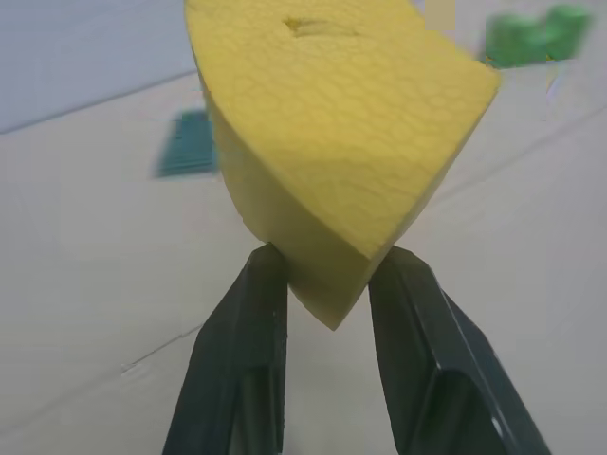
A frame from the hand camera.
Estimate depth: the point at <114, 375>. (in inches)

around 8.5 in

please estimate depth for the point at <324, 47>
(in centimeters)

around 7.5 cm

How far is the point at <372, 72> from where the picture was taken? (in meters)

around 0.072 m

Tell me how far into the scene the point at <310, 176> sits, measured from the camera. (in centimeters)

around 6.4 cm

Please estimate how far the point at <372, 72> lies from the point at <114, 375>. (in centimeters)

around 22.2 cm

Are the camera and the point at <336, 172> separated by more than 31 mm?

yep

